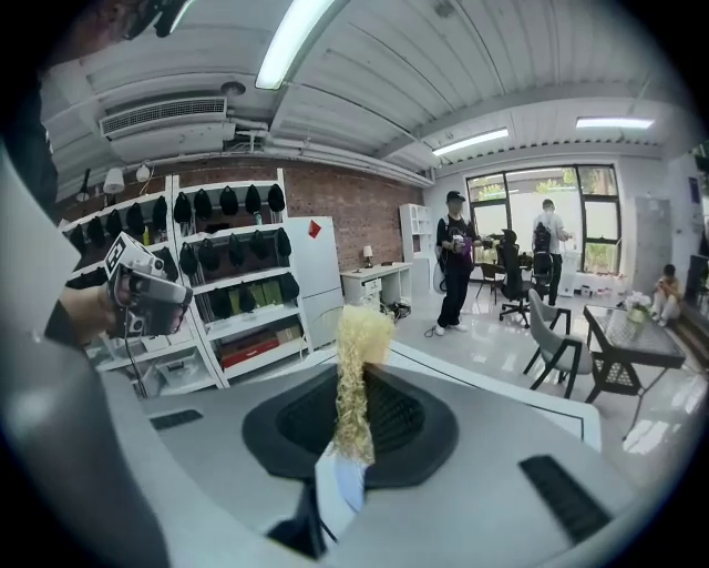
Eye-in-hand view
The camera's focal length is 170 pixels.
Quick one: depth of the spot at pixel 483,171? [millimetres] Maybe 2745 millimetres.
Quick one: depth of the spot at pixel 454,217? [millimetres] Maybe 1595 millimetres.
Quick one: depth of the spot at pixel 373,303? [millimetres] Maybe 2371 millimetres.
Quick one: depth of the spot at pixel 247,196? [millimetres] Maybe 1208 millimetres.
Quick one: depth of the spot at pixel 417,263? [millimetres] Maybe 3086 millimetres.
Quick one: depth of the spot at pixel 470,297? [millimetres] Maybe 2694 millimetres.
